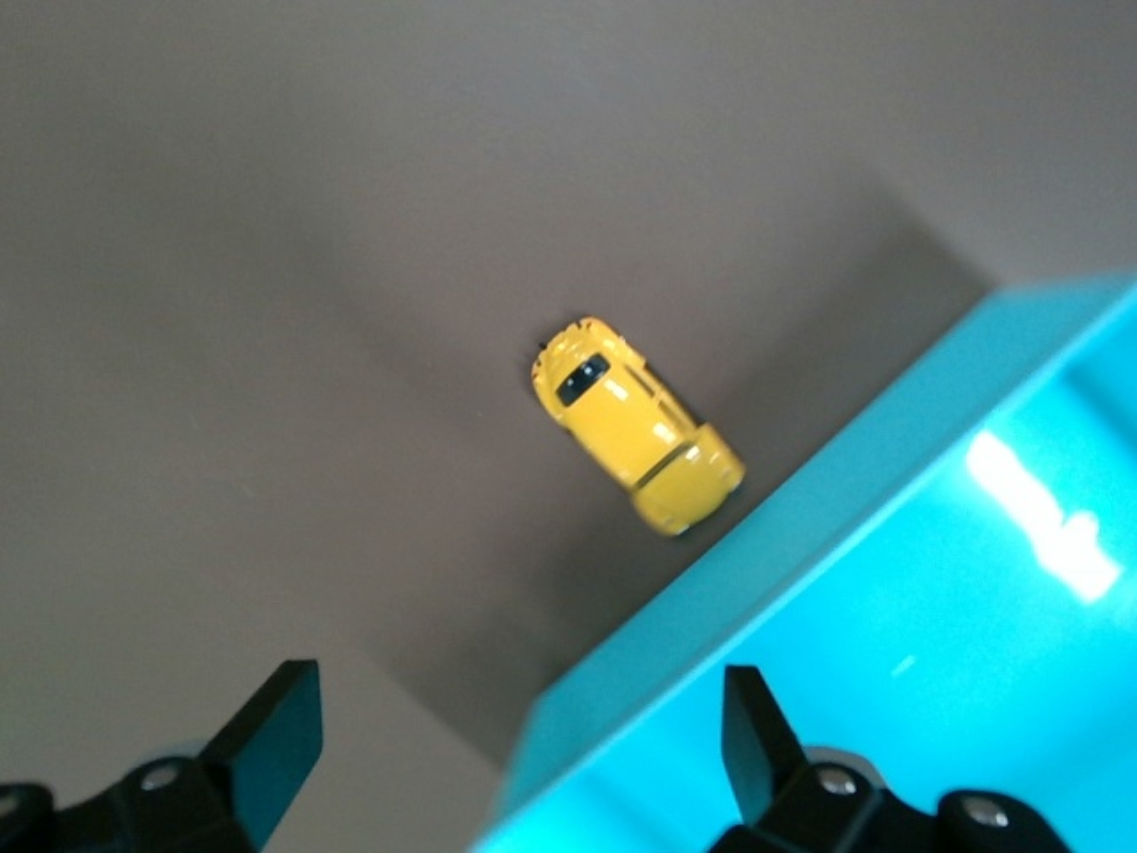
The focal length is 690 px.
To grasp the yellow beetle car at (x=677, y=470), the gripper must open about 4.3 centimeters.
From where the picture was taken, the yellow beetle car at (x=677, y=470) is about 29.6 centimeters away.
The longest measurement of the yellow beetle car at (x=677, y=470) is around 10.5 centimeters.
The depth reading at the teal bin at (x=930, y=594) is 32.9 centimeters.
